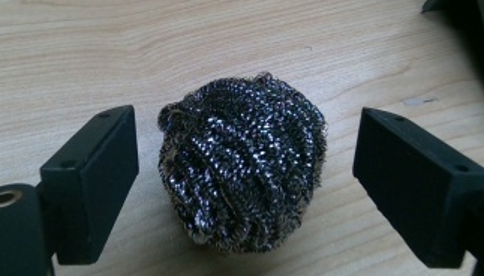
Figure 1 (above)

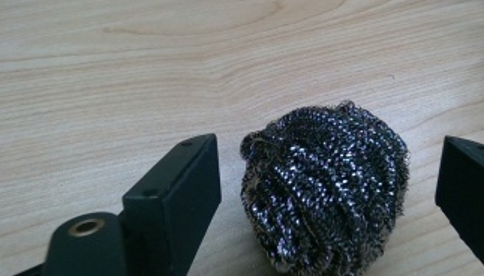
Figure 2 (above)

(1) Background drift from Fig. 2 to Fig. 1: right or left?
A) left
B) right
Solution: A
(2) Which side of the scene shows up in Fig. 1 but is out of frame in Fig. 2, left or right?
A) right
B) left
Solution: A
